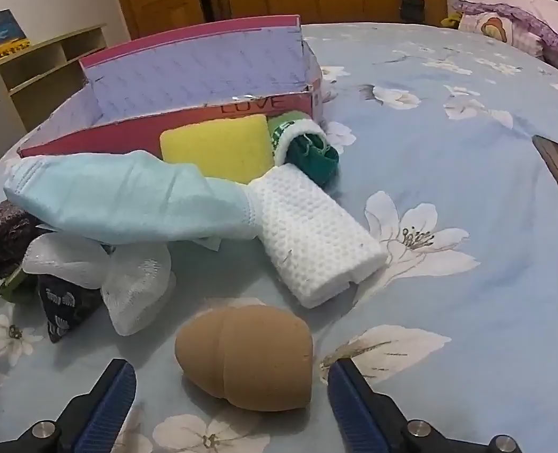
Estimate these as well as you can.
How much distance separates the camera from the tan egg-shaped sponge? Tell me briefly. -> Depth: 10.1 centimetres.
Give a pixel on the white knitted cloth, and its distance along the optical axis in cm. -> (317, 234), 16.0 centimetres
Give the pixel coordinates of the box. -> (191, 75)
